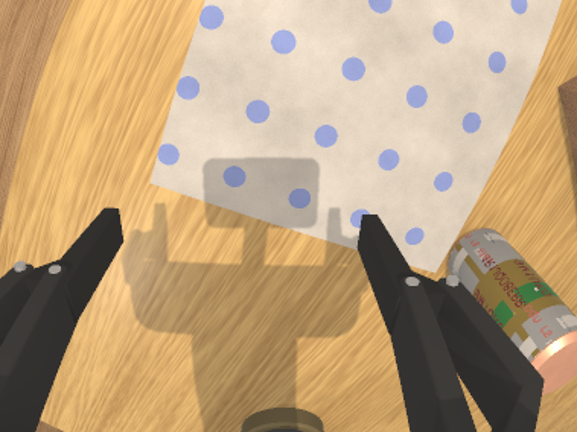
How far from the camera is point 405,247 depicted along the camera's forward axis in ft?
0.97

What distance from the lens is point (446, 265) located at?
0.31 metres

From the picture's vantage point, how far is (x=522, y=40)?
0.753 ft

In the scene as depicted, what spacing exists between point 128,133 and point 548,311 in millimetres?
289

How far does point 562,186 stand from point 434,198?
4.98 inches

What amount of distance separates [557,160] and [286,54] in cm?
23.3

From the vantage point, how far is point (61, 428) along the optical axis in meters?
0.41

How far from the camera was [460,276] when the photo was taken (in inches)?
11.06

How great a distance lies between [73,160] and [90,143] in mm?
20

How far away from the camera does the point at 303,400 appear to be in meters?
0.38

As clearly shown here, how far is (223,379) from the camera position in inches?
14.07

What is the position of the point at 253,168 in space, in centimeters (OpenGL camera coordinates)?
(-2.3, 3.2, -26.3)

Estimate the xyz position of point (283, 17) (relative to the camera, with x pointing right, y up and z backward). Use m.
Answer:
(-0.002, 0.119, -0.220)

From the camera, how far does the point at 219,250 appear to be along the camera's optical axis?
29.2 cm

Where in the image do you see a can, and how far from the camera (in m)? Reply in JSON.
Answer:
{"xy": [522, 306], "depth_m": 0.212}
